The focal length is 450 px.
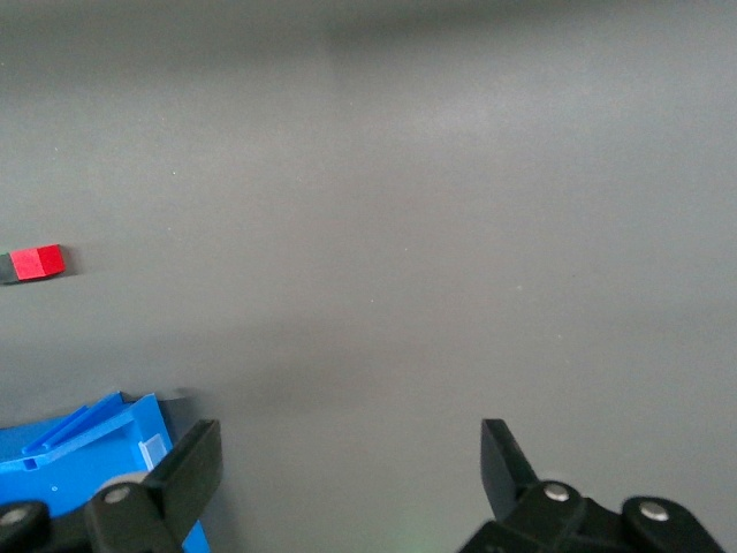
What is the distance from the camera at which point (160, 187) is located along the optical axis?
55.6 cm

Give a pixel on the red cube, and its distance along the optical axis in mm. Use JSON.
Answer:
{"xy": [42, 262], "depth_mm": 553}

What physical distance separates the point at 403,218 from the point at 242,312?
0.245 m

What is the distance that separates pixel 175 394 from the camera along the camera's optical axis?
0.620m

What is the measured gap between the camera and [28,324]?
1.971ft

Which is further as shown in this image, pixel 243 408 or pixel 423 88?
pixel 243 408

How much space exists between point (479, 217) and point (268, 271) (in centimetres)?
27.6

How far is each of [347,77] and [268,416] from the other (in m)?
0.457

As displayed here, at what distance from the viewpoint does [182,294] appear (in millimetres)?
587

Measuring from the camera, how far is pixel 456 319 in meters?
0.587

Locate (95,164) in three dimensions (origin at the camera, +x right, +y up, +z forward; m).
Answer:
(-0.345, 0.142, 0.551)

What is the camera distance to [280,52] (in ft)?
1.698

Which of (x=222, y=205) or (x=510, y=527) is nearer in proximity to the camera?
(x=510, y=527)

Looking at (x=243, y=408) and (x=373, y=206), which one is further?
(x=243, y=408)

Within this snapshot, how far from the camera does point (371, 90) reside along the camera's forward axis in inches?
20.66

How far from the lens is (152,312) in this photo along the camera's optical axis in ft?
1.947

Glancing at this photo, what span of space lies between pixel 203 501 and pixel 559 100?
0.549 m

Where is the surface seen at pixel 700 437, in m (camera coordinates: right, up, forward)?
(0.461, -0.223, 0.618)
